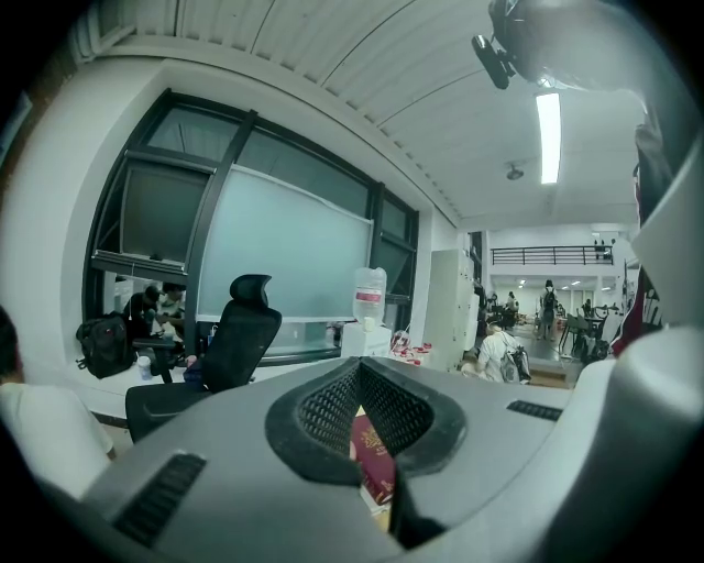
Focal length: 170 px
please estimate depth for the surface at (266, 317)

The surface at (266, 317) sits about 0.750 m away.

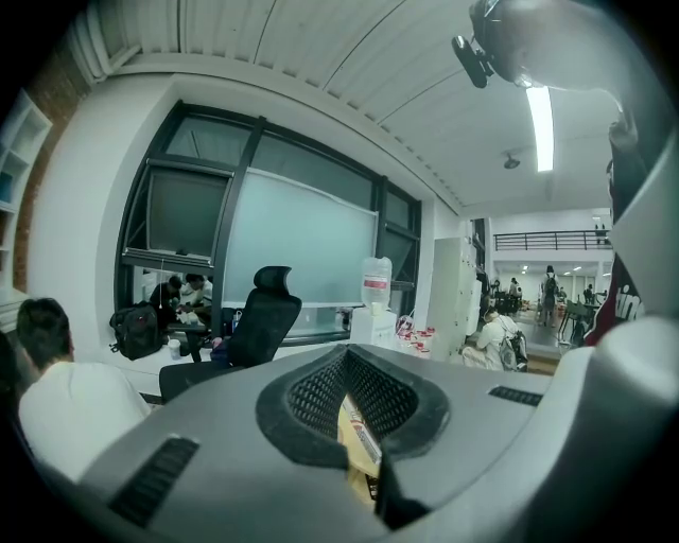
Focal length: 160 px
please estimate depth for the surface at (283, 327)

The surface at (283, 327) sits about 0.804 m away.

